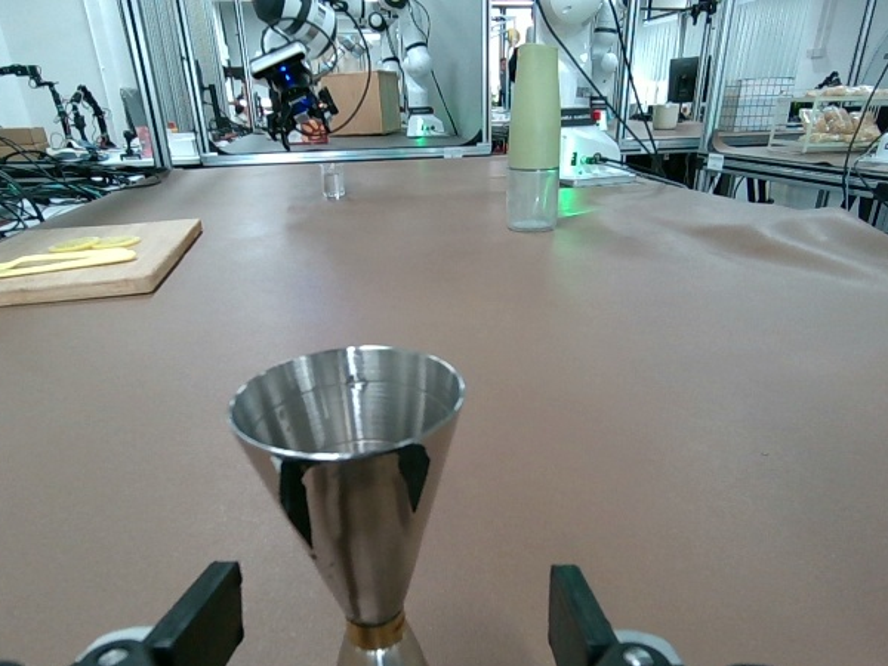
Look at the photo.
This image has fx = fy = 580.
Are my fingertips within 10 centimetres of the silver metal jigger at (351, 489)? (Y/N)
Y
